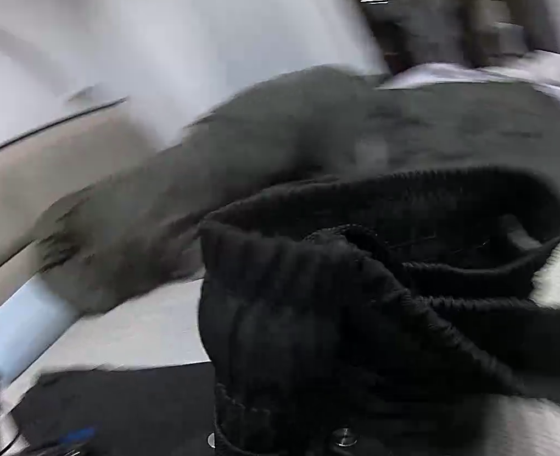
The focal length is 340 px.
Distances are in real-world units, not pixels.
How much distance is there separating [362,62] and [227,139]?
3.748ft

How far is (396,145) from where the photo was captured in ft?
2.556

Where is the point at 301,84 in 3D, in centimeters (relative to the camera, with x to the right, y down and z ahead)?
(6.1, -40.3, 88.3)

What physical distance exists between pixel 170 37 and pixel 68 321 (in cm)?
181.2

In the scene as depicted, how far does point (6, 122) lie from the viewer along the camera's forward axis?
137.4 centimetres

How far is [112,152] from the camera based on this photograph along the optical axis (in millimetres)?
1996

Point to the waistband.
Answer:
(371,263)

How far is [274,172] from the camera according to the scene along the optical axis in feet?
3.037

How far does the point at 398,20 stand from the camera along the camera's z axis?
9.738 ft

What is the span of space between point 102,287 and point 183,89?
1618 millimetres

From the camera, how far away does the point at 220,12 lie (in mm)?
1716

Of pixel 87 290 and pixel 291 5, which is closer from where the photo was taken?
pixel 87 290

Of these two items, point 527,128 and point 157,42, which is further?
point 157,42

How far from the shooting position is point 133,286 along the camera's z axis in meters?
0.830

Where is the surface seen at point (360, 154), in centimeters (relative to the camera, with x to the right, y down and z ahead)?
(19.3, -17.9, 78.5)

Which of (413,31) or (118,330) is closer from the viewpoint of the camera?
(118,330)

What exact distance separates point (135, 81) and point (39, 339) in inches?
76.19

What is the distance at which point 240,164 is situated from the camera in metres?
0.917
